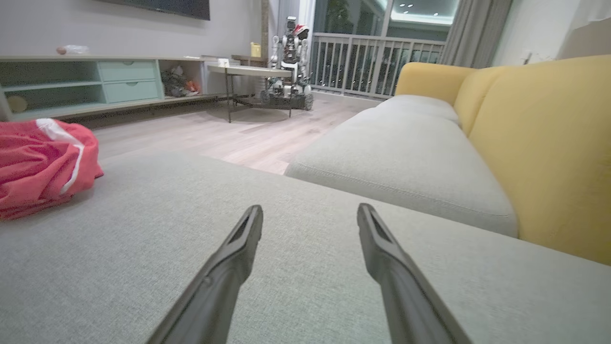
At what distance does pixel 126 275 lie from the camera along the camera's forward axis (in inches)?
8.43

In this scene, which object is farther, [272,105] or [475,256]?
[272,105]

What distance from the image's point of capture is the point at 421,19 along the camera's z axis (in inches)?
124.99

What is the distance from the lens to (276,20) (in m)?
3.49

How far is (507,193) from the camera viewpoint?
0.61 m

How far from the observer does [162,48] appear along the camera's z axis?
2246 millimetres

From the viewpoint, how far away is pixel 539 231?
0.46 m

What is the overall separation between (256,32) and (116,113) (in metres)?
2.20

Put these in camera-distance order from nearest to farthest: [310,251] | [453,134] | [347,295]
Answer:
1. [347,295]
2. [310,251]
3. [453,134]

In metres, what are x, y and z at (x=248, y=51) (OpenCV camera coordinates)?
(-0.796, -1.964, 3.273)

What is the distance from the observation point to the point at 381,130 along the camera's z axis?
2.783ft

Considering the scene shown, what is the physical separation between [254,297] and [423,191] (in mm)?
446

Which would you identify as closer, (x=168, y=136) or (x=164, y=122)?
(x=168, y=136)

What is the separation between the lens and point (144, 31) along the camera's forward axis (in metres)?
2.06

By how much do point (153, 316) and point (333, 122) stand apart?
259.1 centimetres

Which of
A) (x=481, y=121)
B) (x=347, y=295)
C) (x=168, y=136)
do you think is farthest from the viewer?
(x=168, y=136)

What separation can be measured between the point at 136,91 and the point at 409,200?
2280 mm

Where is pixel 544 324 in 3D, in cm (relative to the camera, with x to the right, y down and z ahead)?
(21.4, 11.9, 19.8)

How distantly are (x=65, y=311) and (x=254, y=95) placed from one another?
3.70 m

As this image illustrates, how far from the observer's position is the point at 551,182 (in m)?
0.45

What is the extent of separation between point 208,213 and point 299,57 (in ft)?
9.87

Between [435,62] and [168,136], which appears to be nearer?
[168,136]

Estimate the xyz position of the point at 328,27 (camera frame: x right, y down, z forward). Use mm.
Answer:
(362, -2649, 3758)
